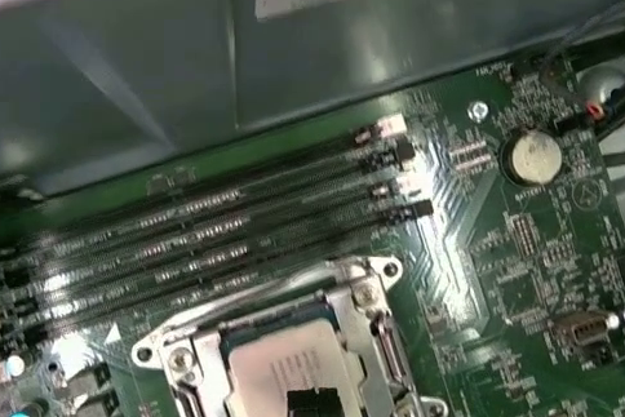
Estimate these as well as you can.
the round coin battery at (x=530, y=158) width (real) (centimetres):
2.3
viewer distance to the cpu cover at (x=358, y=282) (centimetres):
18.5
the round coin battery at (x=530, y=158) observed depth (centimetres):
19.2
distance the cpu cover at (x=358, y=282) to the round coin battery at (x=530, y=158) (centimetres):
8.0
